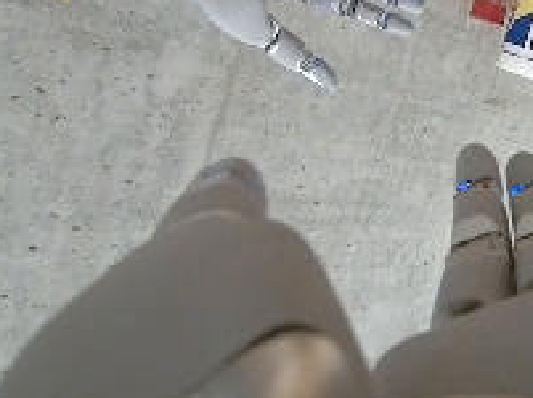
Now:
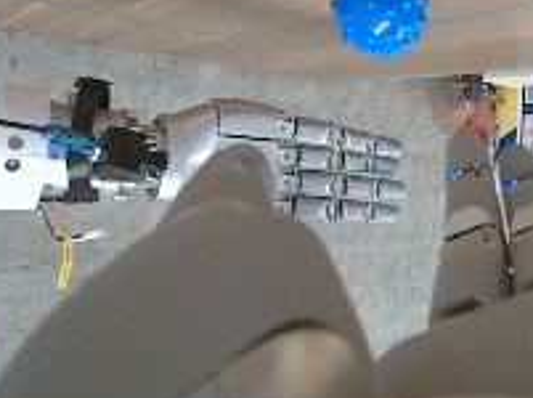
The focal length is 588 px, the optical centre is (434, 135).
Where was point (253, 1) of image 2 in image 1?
out of view
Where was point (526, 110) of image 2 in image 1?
out of view
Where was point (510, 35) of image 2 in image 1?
out of view
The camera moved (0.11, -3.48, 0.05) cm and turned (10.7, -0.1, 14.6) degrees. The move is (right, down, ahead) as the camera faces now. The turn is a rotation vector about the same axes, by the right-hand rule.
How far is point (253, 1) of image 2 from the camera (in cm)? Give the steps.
Match in image 1: out of view, so can't triangulate
Depth: about 51.3 cm
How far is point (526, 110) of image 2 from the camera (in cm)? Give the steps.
Match in image 1: out of view, so can't triangulate
Depth: about 113.6 cm
